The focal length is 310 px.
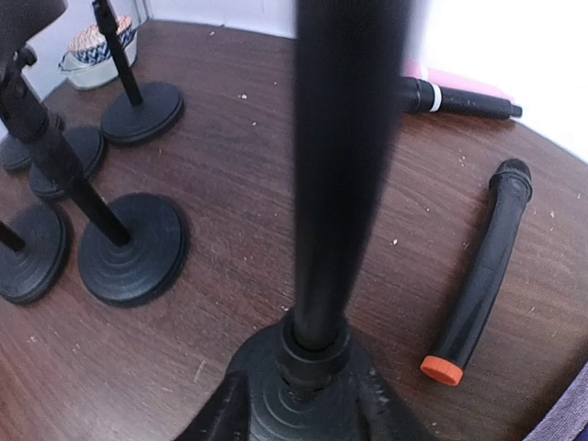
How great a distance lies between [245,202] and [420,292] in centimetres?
17.5

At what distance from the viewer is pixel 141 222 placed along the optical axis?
25.0 centimetres

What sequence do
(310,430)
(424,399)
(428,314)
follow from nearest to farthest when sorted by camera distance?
(310,430)
(424,399)
(428,314)

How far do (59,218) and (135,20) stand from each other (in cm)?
54.2

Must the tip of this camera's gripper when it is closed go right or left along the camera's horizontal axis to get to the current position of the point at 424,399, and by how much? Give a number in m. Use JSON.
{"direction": "right", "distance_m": 0.095}

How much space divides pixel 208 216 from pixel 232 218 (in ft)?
0.077

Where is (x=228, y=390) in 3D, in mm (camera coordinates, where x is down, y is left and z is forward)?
(48, 20, 77)

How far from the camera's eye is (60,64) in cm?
35.9

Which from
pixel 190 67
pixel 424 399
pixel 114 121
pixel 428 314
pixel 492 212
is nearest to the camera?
pixel 424 399

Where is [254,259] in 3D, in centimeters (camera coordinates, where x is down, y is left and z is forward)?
(3.4, 3.7, 25.6)

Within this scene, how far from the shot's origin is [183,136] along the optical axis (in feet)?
1.079

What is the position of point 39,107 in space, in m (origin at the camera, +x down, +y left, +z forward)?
(-0.057, 0.134, 0.116)

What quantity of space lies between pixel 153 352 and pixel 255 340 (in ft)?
0.279

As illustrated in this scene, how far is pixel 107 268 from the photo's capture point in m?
0.226

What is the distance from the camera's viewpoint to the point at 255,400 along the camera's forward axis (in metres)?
0.183

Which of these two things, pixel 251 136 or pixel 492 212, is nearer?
pixel 492 212

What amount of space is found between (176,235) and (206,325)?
0.079 meters

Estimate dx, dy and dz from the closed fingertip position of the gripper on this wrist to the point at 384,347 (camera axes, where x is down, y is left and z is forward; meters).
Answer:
(0.045, -0.065, 0.129)

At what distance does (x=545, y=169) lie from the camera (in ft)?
1.089

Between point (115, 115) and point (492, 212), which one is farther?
point (115, 115)

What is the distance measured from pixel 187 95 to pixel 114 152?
0.123 m

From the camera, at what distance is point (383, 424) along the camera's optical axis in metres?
0.066

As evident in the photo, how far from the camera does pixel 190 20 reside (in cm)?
53.4

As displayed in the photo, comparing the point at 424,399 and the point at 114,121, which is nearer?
the point at 424,399

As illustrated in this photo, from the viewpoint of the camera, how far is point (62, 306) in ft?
0.725

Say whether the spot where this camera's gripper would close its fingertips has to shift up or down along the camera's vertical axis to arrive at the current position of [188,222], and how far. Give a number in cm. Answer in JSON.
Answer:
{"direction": "up", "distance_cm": 5.1}

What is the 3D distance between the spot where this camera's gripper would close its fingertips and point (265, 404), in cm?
11.5
